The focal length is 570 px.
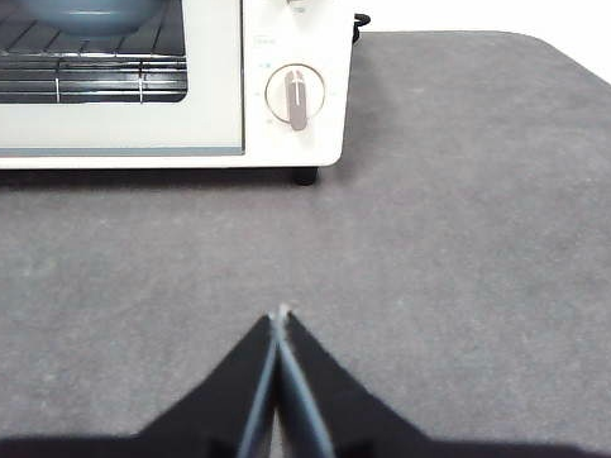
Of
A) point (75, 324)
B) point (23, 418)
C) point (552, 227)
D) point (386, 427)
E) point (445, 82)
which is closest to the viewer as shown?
point (386, 427)

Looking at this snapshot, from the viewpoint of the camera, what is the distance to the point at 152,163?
1.198 ft

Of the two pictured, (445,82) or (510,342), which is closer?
(510,342)

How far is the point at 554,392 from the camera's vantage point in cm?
27.2

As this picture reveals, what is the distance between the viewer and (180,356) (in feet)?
0.892

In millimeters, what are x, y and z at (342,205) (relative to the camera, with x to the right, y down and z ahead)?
(25, -16, 390)

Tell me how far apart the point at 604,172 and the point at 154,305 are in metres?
0.355

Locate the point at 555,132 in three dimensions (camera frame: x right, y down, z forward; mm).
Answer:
(219, -85, 510)

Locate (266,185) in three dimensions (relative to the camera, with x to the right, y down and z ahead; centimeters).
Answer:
(-2.8, -3.1, 40.5)

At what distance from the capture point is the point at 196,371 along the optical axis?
265 mm

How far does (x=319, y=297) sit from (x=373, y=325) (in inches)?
1.31

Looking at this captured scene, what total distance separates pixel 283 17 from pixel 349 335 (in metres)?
0.178

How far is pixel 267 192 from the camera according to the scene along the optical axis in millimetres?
397

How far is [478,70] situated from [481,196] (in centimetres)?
27.6

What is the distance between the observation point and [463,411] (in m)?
0.260

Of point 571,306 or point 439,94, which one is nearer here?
point 571,306

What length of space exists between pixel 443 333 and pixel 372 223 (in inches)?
3.92

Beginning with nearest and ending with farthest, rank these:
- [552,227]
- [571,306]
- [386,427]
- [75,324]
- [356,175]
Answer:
[386,427], [75,324], [571,306], [552,227], [356,175]

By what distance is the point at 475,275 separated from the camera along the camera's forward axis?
33.8 cm

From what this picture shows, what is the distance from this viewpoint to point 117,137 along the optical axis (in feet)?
1.160

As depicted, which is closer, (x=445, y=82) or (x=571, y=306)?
(x=571, y=306)

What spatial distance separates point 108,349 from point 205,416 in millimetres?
207

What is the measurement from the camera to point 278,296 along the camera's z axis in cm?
31.1
